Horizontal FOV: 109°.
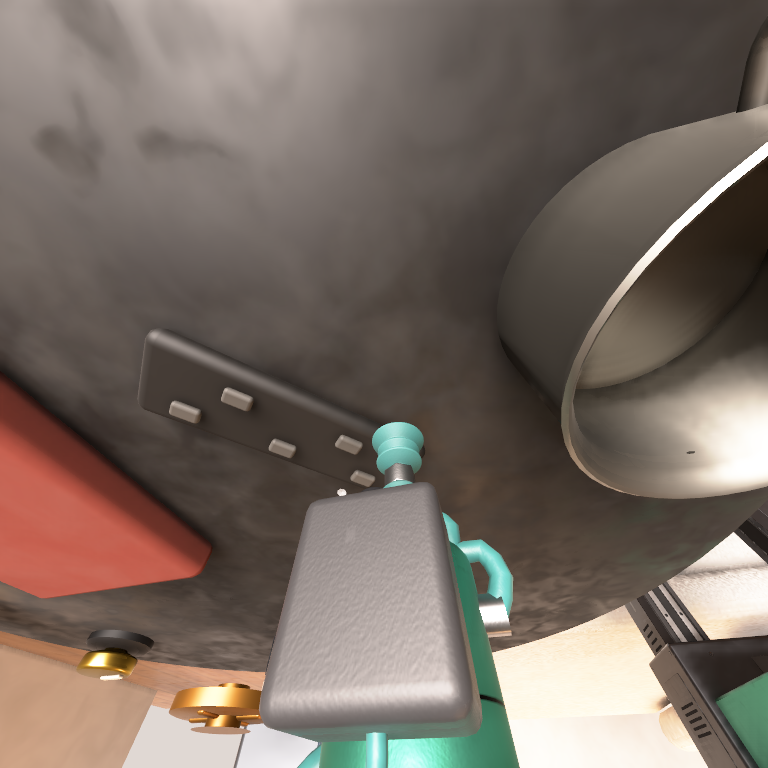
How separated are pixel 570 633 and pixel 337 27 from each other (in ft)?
4.803

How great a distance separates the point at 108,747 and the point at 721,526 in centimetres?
677.8

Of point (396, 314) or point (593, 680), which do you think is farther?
point (593, 680)

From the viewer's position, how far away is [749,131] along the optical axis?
0.178 ft

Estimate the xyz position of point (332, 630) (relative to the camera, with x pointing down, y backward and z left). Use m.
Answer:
(0.040, -0.044, 0.008)

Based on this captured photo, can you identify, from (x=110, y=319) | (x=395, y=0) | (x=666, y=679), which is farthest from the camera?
(x=666, y=679)

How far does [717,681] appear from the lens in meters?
0.464

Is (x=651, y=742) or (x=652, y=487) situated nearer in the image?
(x=652, y=487)

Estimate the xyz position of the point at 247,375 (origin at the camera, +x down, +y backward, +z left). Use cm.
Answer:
(-0.4, -12.9, 6.4)

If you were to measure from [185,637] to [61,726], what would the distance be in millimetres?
5765

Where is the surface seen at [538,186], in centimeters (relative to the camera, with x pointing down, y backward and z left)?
(-7.1, -9.8, -5.5)

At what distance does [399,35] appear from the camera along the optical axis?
78mm

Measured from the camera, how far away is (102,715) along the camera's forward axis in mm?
3521

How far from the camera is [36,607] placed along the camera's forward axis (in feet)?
1.008

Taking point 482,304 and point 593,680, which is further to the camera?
point 593,680

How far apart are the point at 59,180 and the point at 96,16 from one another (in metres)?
0.050

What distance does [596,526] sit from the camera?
22.0 centimetres

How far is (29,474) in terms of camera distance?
5.63 inches

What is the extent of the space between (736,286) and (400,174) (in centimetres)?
14.5

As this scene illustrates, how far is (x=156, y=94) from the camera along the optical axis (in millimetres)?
85

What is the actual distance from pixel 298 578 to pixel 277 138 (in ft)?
0.412

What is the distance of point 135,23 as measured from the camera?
77 millimetres

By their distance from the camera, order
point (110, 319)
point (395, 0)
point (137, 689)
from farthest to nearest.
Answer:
point (137, 689), point (110, 319), point (395, 0)
